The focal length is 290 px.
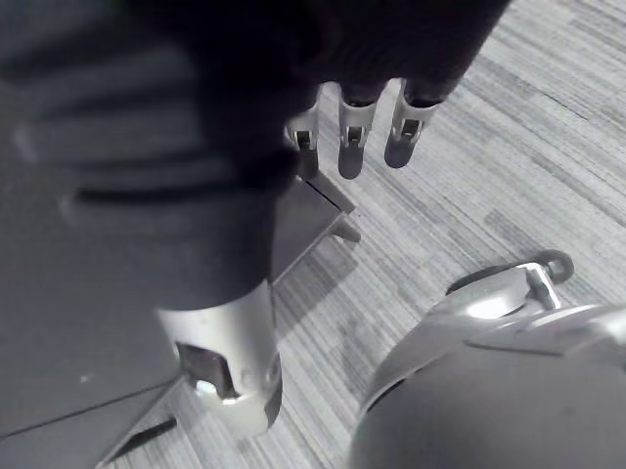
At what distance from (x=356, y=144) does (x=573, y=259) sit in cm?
56.1

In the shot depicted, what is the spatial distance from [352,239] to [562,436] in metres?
0.564

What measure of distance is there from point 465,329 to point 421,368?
0.053m

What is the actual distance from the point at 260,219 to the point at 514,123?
719 mm

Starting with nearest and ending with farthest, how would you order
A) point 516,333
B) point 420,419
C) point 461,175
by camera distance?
point 420,419 < point 516,333 < point 461,175

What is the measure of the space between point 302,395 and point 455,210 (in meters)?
0.492

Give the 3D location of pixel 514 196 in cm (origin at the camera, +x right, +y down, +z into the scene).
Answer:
(39.9, -9.2, 56.1)

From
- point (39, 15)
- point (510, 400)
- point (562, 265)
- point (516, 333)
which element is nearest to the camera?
point (39, 15)

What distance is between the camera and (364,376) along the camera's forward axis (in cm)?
58.4

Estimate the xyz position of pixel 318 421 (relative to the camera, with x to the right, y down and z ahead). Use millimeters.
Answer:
(27, 359, 599)

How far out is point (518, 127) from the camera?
584 millimetres

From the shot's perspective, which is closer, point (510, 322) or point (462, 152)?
point (510, 322)

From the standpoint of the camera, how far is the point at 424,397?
0.483 ft

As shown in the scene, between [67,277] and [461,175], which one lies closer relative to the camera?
[67,277]

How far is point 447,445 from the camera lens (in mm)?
114

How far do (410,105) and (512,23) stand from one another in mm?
775

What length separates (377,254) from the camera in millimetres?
629

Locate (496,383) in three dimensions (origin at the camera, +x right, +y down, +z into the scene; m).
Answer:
(0.079, 0.057, 0.121)

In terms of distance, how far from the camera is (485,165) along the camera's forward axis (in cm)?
59.0

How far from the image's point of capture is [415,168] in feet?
2.119

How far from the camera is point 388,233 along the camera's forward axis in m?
0.630

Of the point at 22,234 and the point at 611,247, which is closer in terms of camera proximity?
the point at 22,234

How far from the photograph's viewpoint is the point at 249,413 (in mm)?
101
